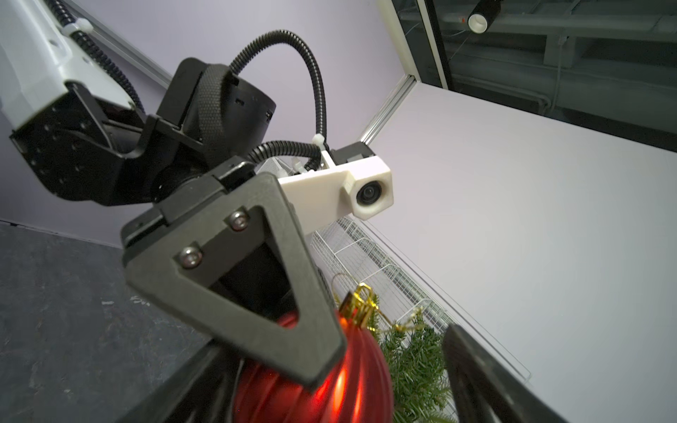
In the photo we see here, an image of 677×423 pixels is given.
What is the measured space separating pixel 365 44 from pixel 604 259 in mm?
820

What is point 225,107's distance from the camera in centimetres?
14.4

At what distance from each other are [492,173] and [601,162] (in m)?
0.21

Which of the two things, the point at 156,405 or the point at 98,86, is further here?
the point at 98,86

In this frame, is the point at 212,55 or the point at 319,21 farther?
the point at 319,21

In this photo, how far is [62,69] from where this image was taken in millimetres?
161

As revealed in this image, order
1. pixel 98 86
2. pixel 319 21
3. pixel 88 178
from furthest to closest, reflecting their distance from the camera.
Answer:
1. pixel 319 21
2. pixel 98 86
3. pixel 88 178

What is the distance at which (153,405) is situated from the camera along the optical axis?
0.06m

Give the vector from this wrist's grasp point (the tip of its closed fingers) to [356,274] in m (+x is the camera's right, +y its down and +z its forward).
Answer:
(0.052, 0.156, 0.665)

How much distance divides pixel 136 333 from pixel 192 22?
23.92 inches

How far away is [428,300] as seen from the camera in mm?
617

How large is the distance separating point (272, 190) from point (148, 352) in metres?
0.56

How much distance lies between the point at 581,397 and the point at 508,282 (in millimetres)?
204

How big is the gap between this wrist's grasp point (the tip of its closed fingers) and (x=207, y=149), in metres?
0.13

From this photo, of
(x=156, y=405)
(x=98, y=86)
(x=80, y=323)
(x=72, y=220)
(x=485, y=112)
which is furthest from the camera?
(x=485, y=112)

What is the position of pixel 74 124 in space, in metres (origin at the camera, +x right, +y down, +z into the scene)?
(-0.160, -0.045, 0.142)

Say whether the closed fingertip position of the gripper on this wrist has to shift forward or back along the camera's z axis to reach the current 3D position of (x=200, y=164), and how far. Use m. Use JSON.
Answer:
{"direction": "forward", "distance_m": 0.057}

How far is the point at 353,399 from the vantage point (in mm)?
69

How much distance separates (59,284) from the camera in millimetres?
435

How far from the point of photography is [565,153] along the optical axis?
1.921 ft

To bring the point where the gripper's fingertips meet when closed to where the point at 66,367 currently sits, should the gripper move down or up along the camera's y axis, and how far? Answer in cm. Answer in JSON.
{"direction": "down", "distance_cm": 17.6}

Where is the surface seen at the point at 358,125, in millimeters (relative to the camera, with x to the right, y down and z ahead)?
(72, -291, 924)

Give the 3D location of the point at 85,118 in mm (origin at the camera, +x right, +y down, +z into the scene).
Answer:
(-157, -50, 146)

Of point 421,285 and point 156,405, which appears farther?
point 421,285

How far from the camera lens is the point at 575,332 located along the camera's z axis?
462 mm

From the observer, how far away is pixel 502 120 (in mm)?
703

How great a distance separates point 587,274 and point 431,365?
437mm
